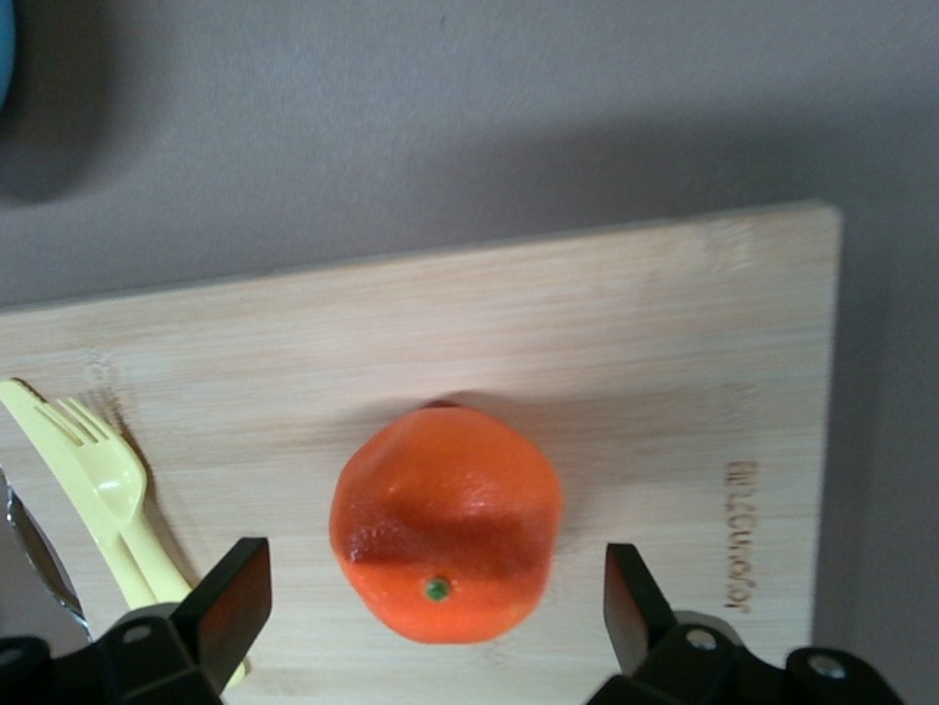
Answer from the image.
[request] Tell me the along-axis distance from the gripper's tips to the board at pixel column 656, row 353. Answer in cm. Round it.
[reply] 3 cm
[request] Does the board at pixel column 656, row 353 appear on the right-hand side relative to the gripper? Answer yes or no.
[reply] yes
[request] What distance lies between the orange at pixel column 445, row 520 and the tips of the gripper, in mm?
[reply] 17 mm
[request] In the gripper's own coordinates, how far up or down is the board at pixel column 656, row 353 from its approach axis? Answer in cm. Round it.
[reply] 6 cm up
